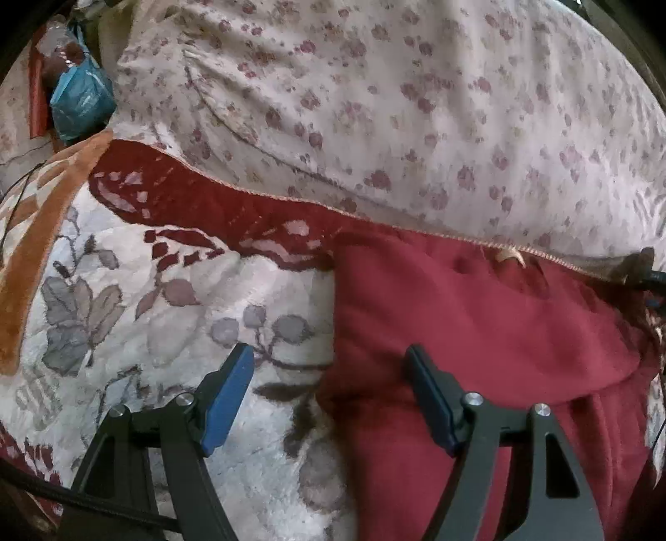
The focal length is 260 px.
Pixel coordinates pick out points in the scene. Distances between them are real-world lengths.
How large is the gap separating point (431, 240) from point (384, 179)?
0.098 meters

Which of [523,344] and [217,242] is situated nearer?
[523,344]

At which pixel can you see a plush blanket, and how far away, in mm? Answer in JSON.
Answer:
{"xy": [167, 316], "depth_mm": 187}

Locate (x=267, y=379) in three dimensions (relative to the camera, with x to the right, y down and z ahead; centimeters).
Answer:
(-3.9, 6.4, 15.0)

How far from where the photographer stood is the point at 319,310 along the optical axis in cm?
19.3

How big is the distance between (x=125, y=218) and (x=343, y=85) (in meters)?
0.327

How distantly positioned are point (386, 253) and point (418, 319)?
59 millimetres

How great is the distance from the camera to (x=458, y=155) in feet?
0.858

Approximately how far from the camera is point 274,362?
0.159m

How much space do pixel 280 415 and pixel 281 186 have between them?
0.285m

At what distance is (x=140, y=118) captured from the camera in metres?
0.337

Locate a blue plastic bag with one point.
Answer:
(81, 100)

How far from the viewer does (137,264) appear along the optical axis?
0.771 ft

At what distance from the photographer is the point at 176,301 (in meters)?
0.200

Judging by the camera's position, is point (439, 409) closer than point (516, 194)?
Yes

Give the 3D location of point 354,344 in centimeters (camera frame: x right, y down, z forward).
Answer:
(1.4, 3.7, 13.9)

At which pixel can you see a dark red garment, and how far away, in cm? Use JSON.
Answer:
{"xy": [479, 333], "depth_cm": 16.0}

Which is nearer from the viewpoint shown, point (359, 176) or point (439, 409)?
point (439, 409)

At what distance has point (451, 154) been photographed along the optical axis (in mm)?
263

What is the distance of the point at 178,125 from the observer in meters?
0.311
